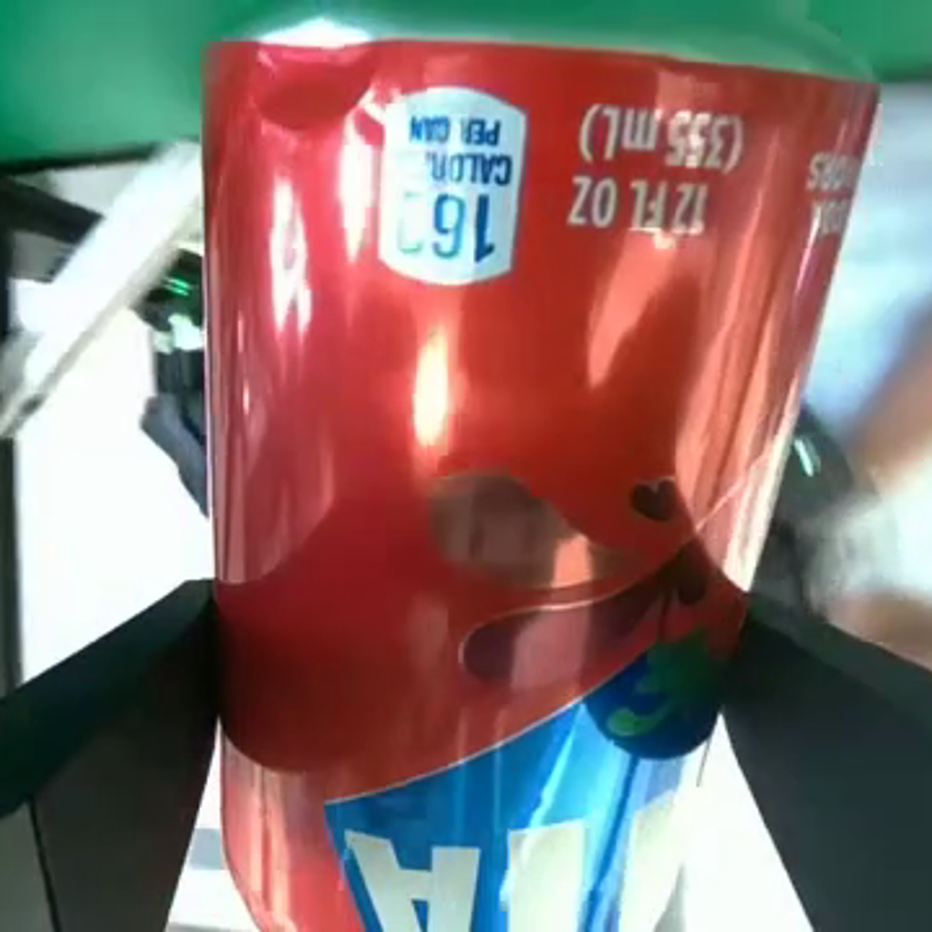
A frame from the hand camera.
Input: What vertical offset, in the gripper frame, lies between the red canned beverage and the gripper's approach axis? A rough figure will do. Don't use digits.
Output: Up by five centimetres
